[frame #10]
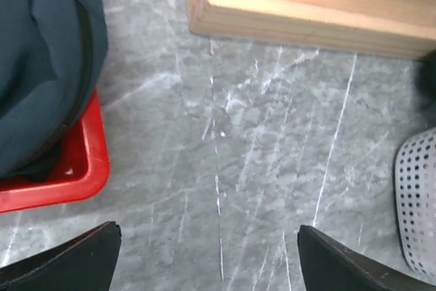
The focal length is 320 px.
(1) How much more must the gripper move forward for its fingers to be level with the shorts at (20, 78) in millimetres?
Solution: 59
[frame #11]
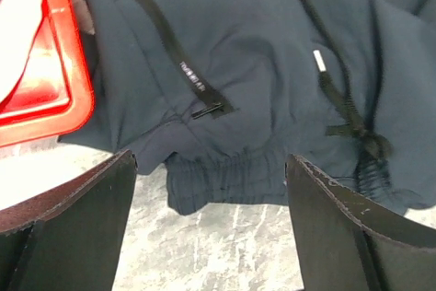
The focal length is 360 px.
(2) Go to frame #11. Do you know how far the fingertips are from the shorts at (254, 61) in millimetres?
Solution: 150
